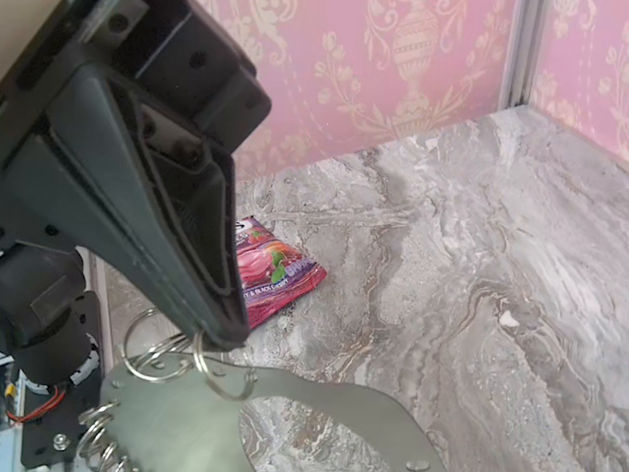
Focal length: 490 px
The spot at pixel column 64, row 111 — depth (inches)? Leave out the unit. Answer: 5.9
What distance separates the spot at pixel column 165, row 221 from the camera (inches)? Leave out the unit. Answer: 5.8
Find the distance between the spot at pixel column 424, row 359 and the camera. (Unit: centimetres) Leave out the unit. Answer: 46.8
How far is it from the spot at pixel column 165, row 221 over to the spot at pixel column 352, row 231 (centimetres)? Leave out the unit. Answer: 49.2
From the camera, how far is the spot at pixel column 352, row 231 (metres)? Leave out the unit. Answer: 0.631
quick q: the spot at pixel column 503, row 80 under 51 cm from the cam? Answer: no
